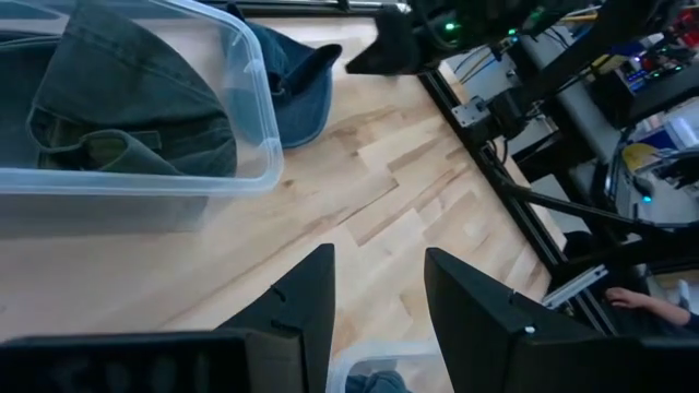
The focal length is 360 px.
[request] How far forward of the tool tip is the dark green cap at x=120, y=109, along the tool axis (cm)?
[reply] 20.3 centimetres ahead.
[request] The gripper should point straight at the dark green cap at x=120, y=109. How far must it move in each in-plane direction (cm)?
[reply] I'd say 20.5 centimetres left and 2.6 centimetres up.
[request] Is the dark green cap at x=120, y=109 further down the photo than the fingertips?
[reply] No.
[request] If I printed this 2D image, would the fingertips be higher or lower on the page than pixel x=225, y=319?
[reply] In the 2D image, the fingertips appear higher than pixel x=225, y=319.
